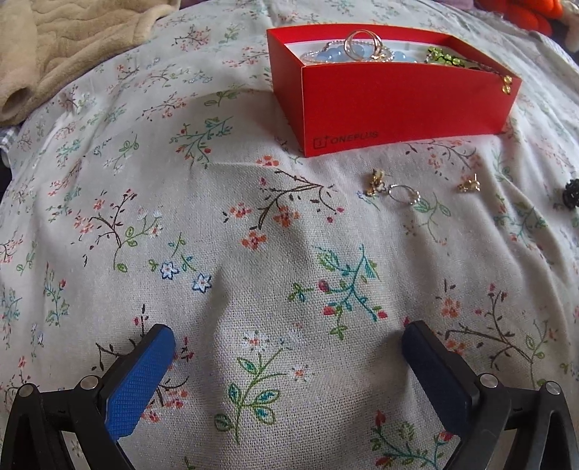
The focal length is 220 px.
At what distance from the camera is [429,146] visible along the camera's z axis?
0.484 feet

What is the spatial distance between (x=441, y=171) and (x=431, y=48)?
0.442 feet

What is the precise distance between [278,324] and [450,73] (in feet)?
0.55

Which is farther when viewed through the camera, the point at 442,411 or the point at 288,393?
the point at 288,393

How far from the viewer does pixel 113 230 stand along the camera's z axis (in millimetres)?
134

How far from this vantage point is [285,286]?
10.9cm

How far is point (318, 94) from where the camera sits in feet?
0.39

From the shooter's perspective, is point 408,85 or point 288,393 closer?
point 288,393

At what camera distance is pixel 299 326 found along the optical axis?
100 millimetres

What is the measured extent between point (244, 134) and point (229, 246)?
3.12 inches

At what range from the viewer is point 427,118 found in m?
0.14

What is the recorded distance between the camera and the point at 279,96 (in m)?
0.17

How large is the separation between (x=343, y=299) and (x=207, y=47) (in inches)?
14.23

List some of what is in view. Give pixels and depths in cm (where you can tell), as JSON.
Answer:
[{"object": "gold charm earring", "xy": [376, 182], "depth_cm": 14.2}, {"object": "thin silver ring", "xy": [404, 194]}, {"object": "floral bedspread", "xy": [253, 289], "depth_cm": 10.9}, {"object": "gold stud earring", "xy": [469, 185], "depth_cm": 13.5}, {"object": "red cardboard box", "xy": [398, 119], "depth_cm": 14.0}]

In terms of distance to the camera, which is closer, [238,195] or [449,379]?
[449,379]

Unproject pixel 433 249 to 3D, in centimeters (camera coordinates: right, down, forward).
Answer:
(7.2, 0.3, 11.9)

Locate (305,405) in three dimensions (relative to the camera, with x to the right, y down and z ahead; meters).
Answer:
(0.006, 0.058, 0.082)

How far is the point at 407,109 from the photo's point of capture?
0.438 ft
